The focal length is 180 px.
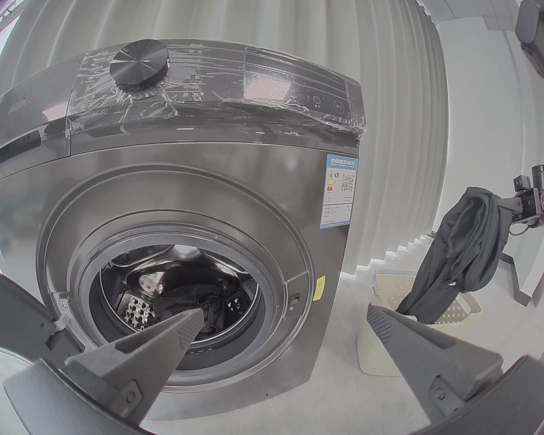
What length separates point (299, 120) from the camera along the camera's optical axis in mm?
189

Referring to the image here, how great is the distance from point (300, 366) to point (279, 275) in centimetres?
34.6

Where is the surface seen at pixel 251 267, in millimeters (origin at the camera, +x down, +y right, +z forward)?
(69, -29, 237)

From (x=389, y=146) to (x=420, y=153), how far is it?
1.726ft

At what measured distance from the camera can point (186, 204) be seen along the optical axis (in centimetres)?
18.5

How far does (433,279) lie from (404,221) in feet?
3.899

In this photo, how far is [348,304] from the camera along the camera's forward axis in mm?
838

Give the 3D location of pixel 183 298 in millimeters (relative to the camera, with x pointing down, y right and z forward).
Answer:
(228, -252, 441)

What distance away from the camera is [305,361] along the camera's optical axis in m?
0.386

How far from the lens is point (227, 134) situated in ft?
0.558

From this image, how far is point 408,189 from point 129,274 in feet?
5.584

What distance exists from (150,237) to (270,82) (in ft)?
0.717

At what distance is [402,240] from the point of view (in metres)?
1.374

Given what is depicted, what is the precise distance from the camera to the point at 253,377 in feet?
1.068

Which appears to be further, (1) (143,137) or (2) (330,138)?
(2) (330,138)

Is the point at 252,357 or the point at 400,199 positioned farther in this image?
the point at 400,199

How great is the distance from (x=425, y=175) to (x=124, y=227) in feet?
6.359

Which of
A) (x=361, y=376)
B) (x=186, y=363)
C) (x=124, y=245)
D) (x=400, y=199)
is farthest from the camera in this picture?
(x=400, y=199)

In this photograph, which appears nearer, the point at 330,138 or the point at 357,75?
the point at 330,138

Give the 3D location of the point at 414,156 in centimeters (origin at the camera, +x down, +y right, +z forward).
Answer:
(-48.0, 108.5, 105.9)

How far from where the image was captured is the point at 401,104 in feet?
2.803

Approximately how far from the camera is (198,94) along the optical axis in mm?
143

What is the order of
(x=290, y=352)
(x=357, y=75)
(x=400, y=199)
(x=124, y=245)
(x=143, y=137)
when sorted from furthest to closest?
(x=400, y=199) > (x=357, y=75) > (x=290, y=352) > (x=124, y=245) > (x=143, y=137)
